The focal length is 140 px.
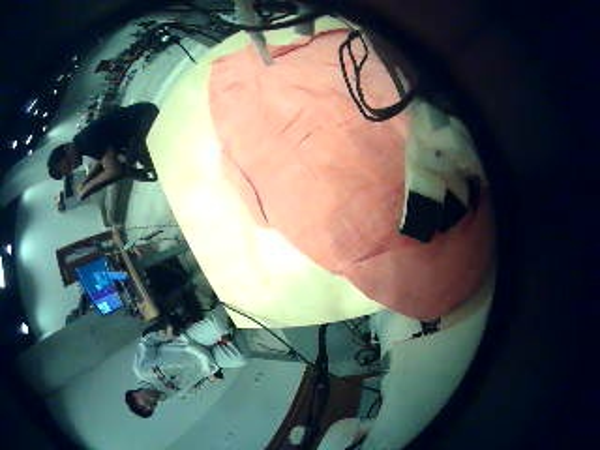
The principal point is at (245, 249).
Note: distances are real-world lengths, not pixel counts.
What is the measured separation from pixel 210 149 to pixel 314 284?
0.35 meters

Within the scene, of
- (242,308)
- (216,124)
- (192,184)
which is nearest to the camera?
(216,124)

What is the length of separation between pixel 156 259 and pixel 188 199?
0.88m

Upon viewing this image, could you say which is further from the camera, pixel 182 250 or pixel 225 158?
pixel 182 250

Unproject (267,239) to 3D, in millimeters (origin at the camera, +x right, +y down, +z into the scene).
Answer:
(42, -20, 266)

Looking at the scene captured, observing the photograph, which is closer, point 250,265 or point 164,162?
point 250,265

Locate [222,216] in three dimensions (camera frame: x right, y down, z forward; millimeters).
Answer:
(-51, -73, 305)

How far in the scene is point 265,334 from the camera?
56.99 inches

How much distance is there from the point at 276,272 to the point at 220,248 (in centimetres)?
14.8

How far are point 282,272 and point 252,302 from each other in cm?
12.9

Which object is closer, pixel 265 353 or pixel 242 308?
pixel 242 308

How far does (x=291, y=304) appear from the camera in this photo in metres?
0.29

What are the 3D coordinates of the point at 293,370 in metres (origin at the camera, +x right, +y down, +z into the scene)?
(0.510, 1.284, 1.140)

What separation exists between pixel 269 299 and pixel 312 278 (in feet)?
0.38

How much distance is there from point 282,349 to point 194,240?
1.68 m

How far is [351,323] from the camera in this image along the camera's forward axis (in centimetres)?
35.9

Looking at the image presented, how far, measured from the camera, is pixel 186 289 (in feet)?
6.70

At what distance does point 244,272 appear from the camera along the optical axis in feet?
1.07

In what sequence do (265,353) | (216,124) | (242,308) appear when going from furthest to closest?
(265,353) → (242,308) → (216,124)

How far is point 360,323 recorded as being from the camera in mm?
339

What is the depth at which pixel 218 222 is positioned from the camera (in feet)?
1.03

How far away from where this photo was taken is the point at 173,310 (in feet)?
6.19

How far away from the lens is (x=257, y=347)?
1.60 metres
